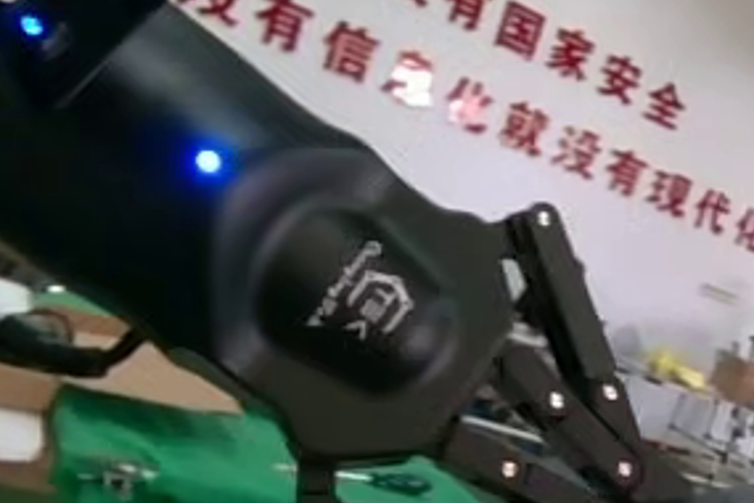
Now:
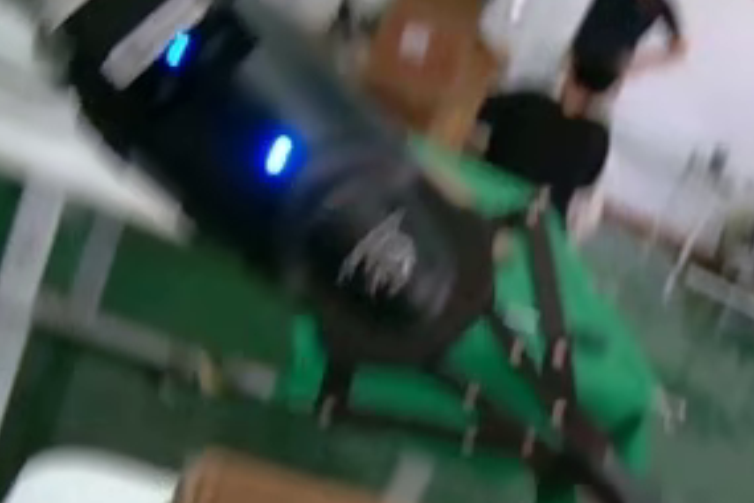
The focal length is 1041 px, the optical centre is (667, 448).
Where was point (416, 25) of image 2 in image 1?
hidden
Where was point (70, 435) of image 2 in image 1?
out of view
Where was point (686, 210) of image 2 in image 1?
hidden
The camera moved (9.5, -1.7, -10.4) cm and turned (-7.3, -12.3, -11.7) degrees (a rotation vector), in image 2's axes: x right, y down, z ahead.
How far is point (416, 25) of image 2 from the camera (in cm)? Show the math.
Match in image 1: hidden, so can't triangulate
Estimated depth ≈ 383.8 cm
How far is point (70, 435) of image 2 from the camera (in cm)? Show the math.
Match in image 1: out of view, so can't triangulate
Estimated depth ≈ 204.3 cm
